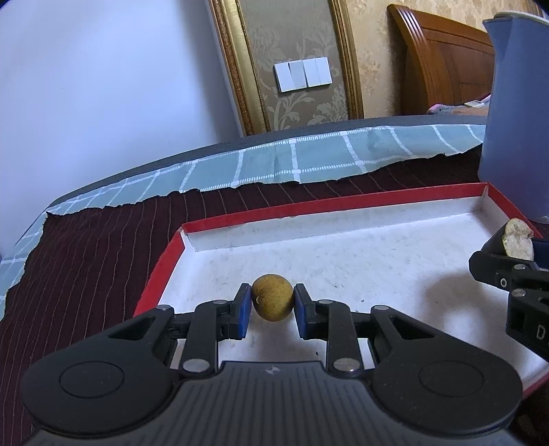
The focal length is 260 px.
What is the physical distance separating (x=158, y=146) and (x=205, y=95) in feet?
0.744

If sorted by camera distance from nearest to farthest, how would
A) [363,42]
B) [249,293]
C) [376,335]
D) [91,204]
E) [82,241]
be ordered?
[376,335] → [249,293] → [82,241] → [91,204] → [363,42]

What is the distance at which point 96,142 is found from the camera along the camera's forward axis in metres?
0.680

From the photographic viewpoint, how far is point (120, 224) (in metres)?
0.340

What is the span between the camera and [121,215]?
1.177 ft

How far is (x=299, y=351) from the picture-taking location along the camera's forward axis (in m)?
0.152

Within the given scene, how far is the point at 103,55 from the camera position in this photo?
0.533 meters

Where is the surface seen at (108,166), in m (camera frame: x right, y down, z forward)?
(-0.562, -0.212, 0.736)

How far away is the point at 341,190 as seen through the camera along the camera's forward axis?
0.288 m

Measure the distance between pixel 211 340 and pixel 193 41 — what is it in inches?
32.53

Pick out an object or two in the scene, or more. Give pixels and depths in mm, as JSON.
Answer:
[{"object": "green checked cloth", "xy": [308, 161], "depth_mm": 376}, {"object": "wooden headboard", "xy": [446, 61], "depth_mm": 683}, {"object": "small round brown fruit", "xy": [272, 296], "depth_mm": 140}]

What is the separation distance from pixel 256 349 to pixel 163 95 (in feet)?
2.577

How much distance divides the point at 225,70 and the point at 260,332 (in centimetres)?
69.1

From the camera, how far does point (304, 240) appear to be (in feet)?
0.762

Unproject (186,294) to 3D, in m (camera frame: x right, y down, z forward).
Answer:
(-0.073, 0.057, 0.207)

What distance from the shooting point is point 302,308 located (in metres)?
0.111

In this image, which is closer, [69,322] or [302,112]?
[69,322]

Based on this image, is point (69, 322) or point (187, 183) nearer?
point (69, 322)
